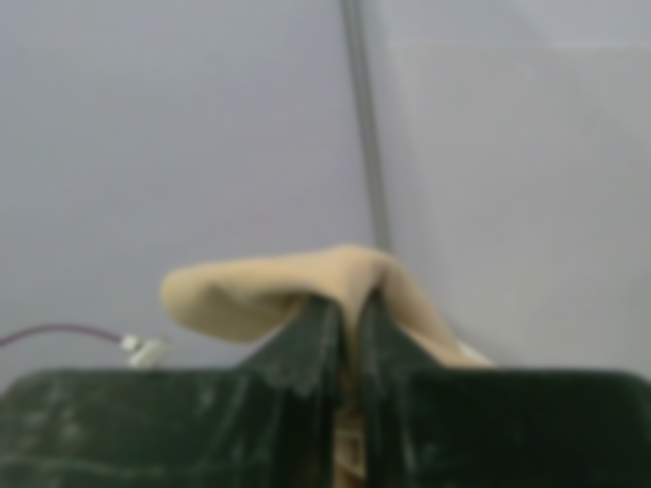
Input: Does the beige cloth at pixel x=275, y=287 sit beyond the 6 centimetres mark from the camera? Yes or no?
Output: yes
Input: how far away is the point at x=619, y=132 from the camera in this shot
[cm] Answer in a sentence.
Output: The depth of the point at x=619, y=132 is 50.3 centimetres.
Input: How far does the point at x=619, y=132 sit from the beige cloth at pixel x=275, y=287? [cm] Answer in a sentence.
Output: Going straight from the beige cloth at pixel x=275, y=287 to the point at x=619, y=132 covers 54.9 centimetres.
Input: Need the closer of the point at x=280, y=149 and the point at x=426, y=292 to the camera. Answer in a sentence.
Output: Of the two, the point at x=280, y=149 and the point at x=426, y=292, the one nearest the camera is the point at x=280, y=149.
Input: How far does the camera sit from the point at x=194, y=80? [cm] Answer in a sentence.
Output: Along the camera's viewing axis, the point at x=194, y=80 is 73.3 centimetres out.
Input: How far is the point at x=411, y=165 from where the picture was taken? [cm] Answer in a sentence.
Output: The distance between the lens and the point at x=411, y=165 is 86.9 centimetres.
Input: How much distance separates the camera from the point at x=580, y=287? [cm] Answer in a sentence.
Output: The picture puts the point at x=580, y=287 at a depth of 63.4 centimetres.
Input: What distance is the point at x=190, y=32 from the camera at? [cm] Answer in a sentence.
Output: Looking through the camera, the point at x=190, y=32 is about 70.7 centimetres away.
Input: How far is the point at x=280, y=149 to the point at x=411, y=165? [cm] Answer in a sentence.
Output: Going straight from the point at x=280, y=149 to the point at x=411, y=165 covers 25.9 centimetres.
